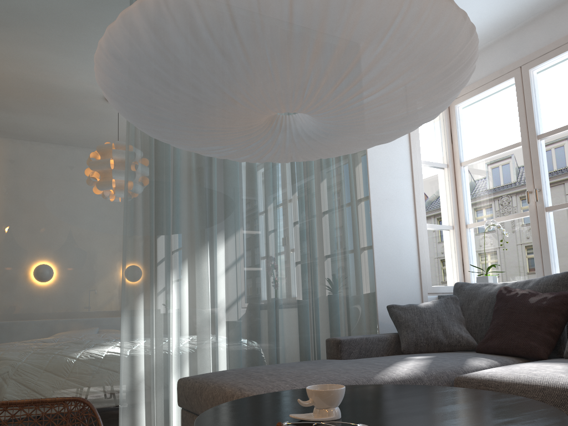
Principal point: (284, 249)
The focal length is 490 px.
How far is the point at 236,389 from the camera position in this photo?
6.70ft

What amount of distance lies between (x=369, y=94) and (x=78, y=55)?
1880 millimetres

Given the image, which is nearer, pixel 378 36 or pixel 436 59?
pixel 378 36

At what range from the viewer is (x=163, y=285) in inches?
111

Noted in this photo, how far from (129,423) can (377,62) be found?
2176mm

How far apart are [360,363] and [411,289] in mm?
1388

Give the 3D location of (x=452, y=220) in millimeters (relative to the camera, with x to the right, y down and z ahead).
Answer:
(1415, -246, 4108)

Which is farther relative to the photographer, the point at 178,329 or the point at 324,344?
the point at 324,344

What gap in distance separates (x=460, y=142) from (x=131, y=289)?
21.8 metres

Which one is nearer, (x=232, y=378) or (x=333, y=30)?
(x=333, y=30)

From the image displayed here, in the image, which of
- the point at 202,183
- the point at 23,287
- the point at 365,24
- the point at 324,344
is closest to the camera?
the point at 365,24

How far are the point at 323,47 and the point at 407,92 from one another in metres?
0.43

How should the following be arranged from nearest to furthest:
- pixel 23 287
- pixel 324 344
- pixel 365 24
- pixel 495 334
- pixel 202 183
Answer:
pixel 365 24 < pixel 23 287 < pixel 495 334 < pixel 202 183 < pixel 324 344

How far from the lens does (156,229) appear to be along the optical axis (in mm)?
2841

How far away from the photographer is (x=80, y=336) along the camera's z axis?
256cm

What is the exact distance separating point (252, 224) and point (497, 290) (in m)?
1.60

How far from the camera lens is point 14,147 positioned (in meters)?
2.53

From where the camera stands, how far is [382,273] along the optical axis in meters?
3.64

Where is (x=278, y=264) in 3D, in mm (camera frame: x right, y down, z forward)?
(-35, 98, 3213)

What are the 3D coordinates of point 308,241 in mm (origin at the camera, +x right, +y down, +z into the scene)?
(165, -61, 3350)

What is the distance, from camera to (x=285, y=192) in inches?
131

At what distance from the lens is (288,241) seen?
327cm

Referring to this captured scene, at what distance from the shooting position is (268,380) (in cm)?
211
